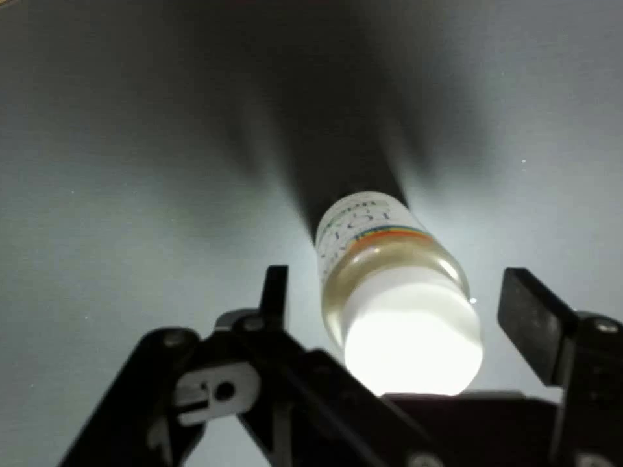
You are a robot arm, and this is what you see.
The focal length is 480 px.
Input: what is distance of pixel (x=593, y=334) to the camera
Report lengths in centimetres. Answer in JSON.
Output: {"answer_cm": 11.6}
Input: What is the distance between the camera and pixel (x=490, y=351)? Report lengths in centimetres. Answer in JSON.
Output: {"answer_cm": 26.4}
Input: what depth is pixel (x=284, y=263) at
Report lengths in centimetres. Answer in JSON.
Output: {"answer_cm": 24.5}
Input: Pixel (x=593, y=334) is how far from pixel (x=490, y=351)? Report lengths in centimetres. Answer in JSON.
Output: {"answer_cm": 15.7}
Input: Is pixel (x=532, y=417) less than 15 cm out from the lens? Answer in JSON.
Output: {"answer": true}
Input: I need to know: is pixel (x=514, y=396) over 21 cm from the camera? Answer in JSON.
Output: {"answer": false}
